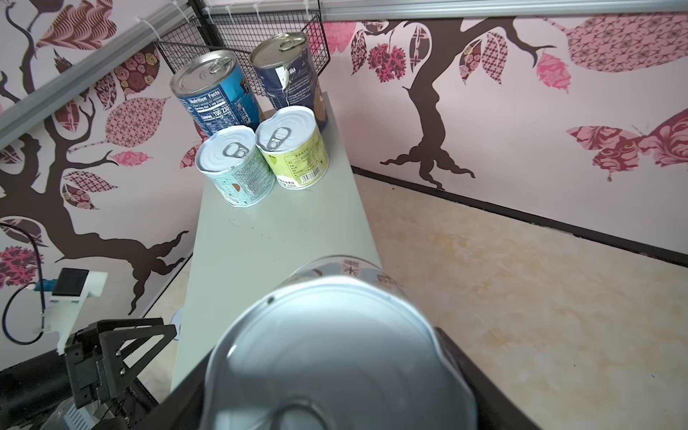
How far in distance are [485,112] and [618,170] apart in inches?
10.22

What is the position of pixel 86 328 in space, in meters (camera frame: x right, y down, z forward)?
(-0.334, 0.158, 0.325)

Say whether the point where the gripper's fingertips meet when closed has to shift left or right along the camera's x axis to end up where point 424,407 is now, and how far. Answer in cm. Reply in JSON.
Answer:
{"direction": "right", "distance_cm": 2.5}

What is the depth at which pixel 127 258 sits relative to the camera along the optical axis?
64.2cm

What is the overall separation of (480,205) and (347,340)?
0.688 m

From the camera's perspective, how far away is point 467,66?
0.450 m

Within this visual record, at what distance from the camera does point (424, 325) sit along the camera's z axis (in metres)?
0.066

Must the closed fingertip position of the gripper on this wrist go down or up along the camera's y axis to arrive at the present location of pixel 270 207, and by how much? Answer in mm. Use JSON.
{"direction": "up", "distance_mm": 47}

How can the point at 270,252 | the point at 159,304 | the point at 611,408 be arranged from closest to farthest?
the point at 270,252 → the point at 611,408 → the point at 159,304

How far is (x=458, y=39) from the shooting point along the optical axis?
42.5cm

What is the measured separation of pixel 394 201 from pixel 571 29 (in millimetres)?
441

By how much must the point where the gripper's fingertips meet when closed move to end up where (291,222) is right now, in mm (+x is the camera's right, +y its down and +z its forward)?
(-49, -31, 188)

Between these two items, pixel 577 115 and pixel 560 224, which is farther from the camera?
pixel 560 224

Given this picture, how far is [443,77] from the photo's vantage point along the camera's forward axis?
484mm

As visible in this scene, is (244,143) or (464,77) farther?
(464,77)

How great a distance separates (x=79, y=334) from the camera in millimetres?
309

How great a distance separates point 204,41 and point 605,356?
3.516 feet

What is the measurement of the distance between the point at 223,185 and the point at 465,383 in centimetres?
27.4

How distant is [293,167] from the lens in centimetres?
27.6

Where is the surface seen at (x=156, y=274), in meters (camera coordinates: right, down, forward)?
(-0.532, 0.198, 0.721)

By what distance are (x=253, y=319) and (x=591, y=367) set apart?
627mm

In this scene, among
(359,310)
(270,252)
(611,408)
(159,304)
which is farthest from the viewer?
(159,304)

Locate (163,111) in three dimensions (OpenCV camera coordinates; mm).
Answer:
(-440, -222, 622)

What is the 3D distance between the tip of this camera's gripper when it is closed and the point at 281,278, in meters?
0.162

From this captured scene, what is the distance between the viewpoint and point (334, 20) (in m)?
0.470

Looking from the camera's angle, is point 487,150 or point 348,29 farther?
point 487,150

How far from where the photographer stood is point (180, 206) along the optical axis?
729 mm
